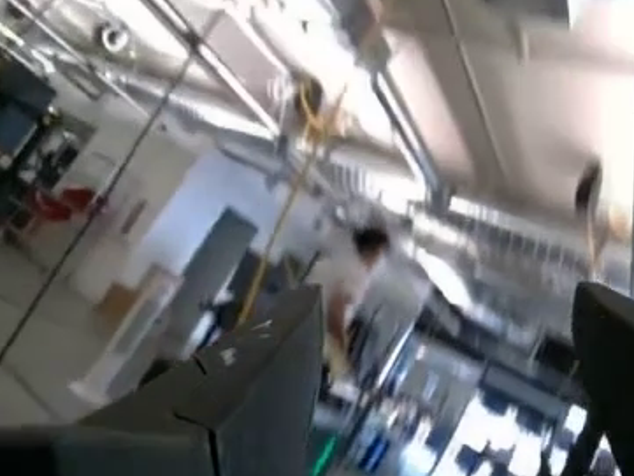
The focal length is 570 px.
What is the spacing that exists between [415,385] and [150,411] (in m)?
4.879

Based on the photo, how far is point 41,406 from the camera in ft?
10.745

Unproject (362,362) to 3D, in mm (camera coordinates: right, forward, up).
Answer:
(397, 4820, -1046)

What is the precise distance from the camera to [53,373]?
380.9 cm

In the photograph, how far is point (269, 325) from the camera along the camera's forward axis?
3.46 inches

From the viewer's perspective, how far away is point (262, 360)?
0.254 feet

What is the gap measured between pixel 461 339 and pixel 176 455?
16.038 ft

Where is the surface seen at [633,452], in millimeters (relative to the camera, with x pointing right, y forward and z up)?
(47, 79, -32)

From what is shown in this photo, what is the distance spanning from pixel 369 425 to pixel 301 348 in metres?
4.889

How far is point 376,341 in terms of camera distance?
15.812ft

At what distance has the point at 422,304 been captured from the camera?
190.25 inches

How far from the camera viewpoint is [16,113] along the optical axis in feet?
8.687

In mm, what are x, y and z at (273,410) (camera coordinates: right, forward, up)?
(-6, 81, -24)

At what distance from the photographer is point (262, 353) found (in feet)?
0.259

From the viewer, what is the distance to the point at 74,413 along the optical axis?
11.174ft
